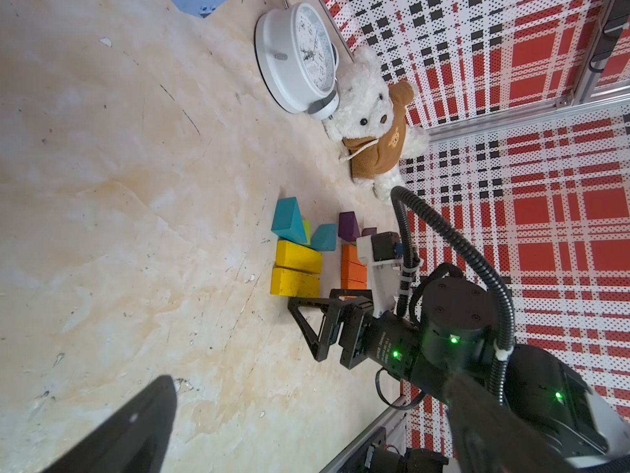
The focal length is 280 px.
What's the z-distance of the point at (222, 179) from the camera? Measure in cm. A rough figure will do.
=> 28
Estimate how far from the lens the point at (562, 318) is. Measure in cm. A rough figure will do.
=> 67
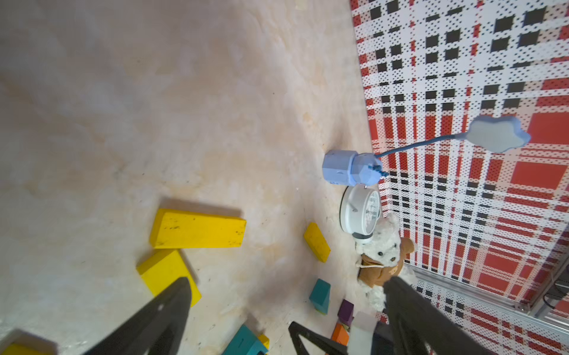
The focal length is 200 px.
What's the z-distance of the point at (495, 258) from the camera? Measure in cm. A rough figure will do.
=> 64
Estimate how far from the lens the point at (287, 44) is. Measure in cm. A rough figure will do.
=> 27
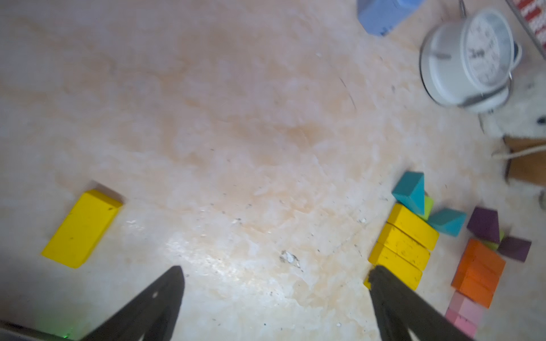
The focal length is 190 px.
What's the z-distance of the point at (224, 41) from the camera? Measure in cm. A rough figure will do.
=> 22
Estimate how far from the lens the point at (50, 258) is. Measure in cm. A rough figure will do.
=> 17
